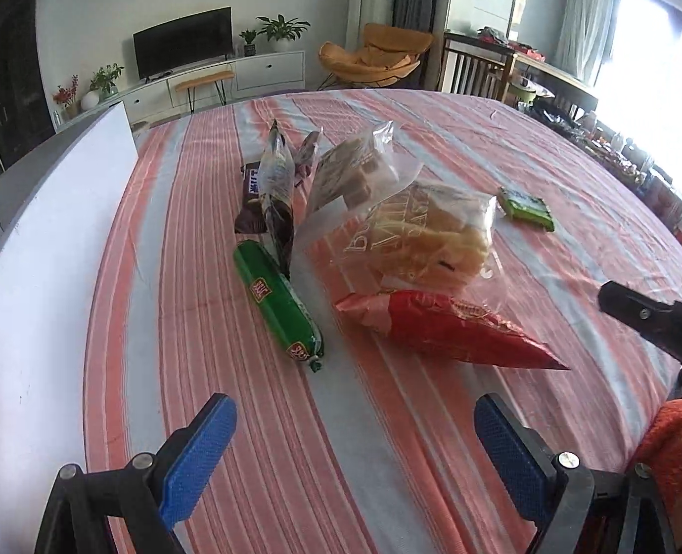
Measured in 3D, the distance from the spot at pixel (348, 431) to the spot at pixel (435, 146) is 0.358 m.
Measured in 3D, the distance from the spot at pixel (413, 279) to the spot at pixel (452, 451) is 0.101 m.
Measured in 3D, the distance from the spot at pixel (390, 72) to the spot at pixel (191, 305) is 1.992 m.
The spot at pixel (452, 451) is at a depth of 0.125 m.
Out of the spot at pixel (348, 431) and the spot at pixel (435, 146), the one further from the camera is the spot at pixel (435, 146).
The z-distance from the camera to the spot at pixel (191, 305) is 0.183 m.
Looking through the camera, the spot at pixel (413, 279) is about 0.181 m away.
